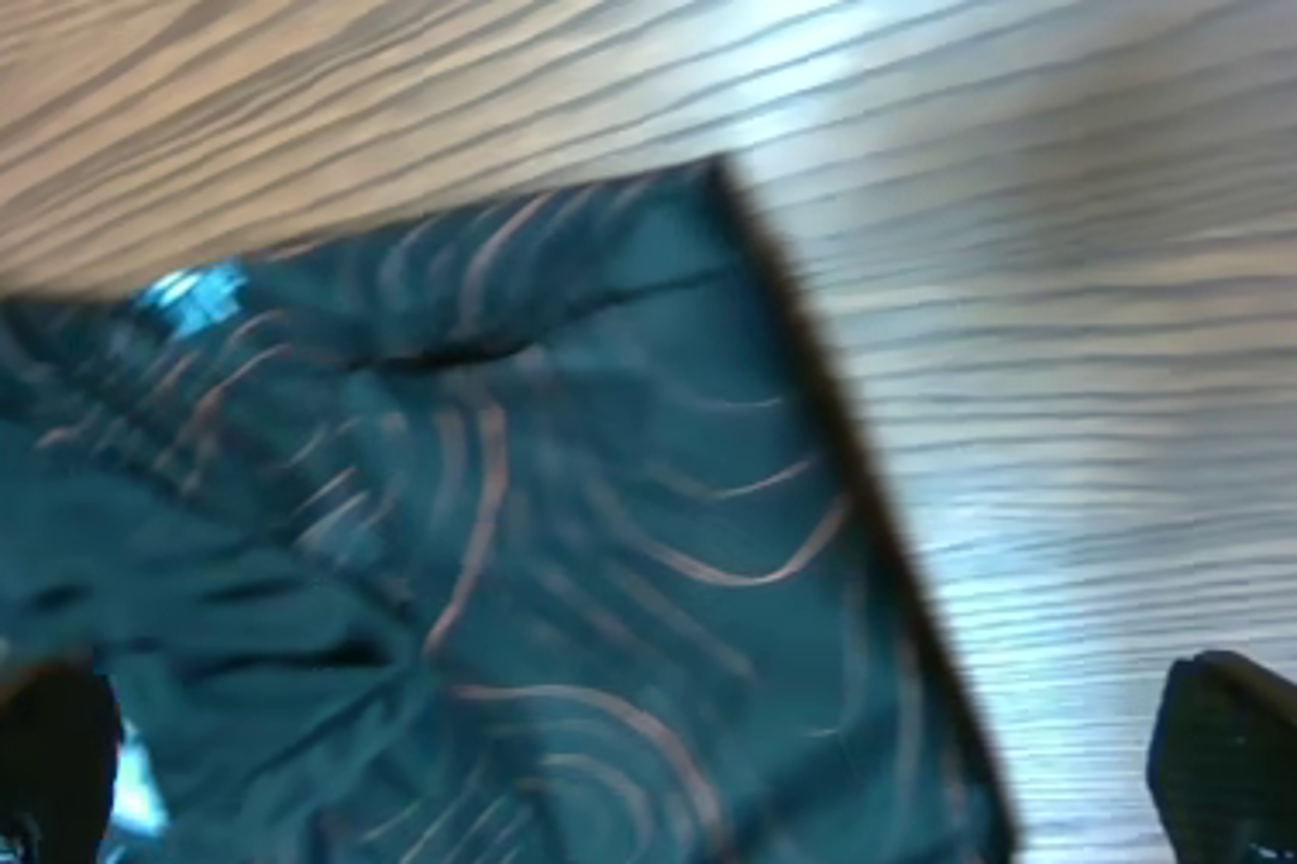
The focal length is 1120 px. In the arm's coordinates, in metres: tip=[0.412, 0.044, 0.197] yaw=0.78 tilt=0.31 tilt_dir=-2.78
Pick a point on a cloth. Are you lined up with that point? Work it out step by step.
Cloth: pixel (404, 480)
Where the gripper would land: (869, 206)
Error right in the image ≈ -0.126 m
Error up in the image ≈ -0.086 m
Image right, in the arm's axes = (cos(yaw), sin(yaw)) = (cos(0.78), sin(0.78)) = (0.711, 0.703)
Image up, in the arm's axes = (-sin(yaw), cos(yaw)) = (-0.703, 0.711)
Move = error right × image right + error up × image up = -0.126 × (0.711, 0.703) + (-0.086) × (-0.703, 0.711) = (-0.029, -0.150) m
New position = tip + move = (0.412, 0.044) + (-0.029, -0.150) = (0.383, -0.106) m
Distance to move = √((-0.029)² + (-0.150)²) = 0.153 m
Lined up (within 0.02 m)? 0.153 ≥ 0.02, so no
